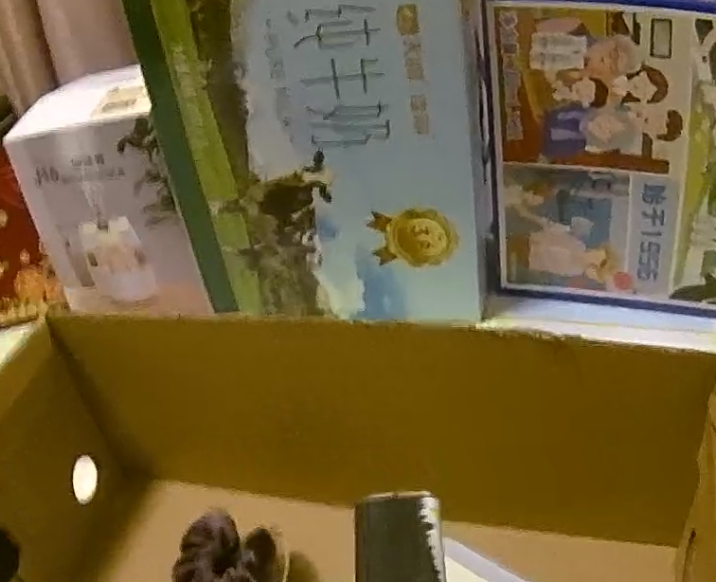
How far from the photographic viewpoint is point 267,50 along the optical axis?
414 mm

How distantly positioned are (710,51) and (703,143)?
0.206ft

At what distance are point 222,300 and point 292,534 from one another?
0.727 ft

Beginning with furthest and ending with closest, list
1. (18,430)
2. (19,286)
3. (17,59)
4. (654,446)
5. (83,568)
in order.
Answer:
(17,59)
(19,286)
(83,568)
(18,430)
(654,446)

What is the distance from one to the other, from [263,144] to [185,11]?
10.2 centimetres

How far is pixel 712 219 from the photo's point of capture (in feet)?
1.432

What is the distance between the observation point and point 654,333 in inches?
18.54

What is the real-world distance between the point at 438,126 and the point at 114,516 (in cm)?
30.6

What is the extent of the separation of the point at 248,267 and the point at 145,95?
0.148 metres

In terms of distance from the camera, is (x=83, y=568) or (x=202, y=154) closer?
(x=83, y=568)

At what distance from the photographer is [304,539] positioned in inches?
14.39

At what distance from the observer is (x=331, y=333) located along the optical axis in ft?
1.009

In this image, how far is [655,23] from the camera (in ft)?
1.257

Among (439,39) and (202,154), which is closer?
(439,39)

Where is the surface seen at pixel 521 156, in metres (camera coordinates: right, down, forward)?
(0.107, -0.092, 0.463)

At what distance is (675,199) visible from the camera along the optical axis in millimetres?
439

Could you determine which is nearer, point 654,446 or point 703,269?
point 654,446

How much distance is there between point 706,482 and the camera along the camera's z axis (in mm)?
250

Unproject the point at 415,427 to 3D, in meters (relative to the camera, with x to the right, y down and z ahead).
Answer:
(0.027, 0.063, 0.325)

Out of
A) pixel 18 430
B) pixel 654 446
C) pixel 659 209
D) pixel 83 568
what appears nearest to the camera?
pixel 654 446

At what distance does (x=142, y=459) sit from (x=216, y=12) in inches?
10.72

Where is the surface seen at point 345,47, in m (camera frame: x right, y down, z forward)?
(-0.009, -0.145, 0.405)

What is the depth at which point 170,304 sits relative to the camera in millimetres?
552
